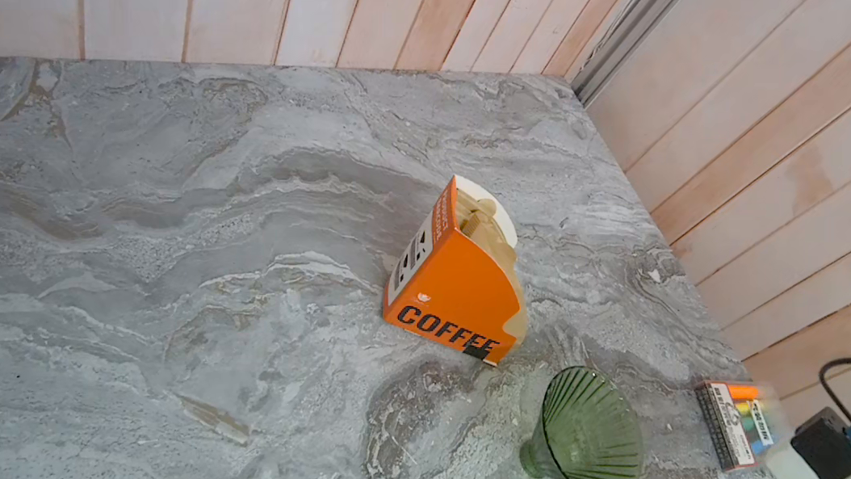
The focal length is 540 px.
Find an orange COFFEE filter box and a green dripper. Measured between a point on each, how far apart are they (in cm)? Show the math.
Orange COFFEE filter box: at (453, 290), depth ~ 41.5 cm
Green dripper: at (582, 448), depth ~ 43.1 cm
Gap across the image ~ 15.5 cm
Depth gap = 43.1 - 41.5 = 1.6 cm
Distance = sqrt(gap across the image**2 + depth gap**2) = sqrt(15.5**2 + 1.6**2) = 15.6 cm
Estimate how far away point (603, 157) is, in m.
0.77
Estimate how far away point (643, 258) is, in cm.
70.1
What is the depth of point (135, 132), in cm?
40.7
